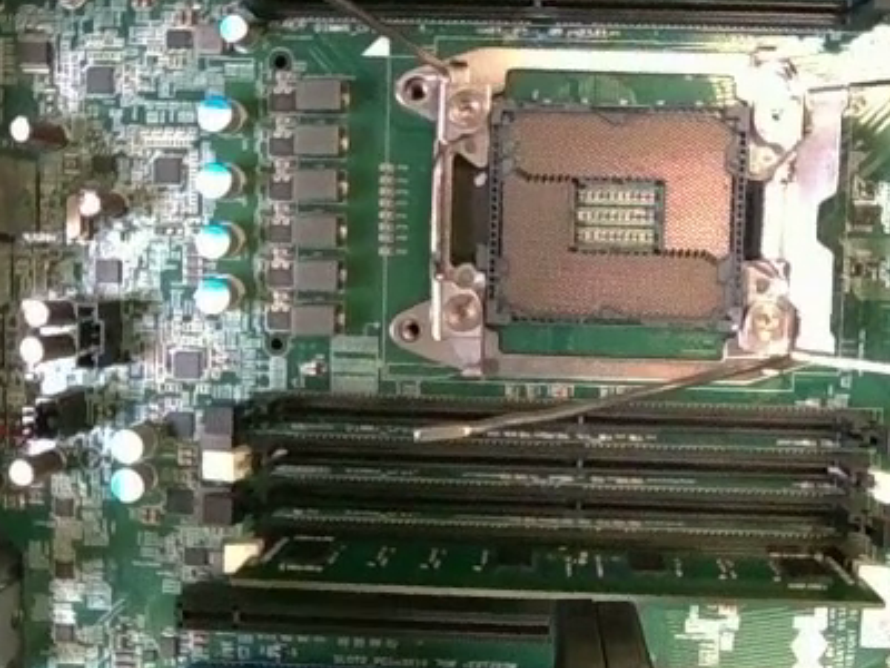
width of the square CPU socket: 2.3 inches
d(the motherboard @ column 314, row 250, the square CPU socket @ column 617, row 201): 2.8 inches
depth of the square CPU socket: 8.1 inches
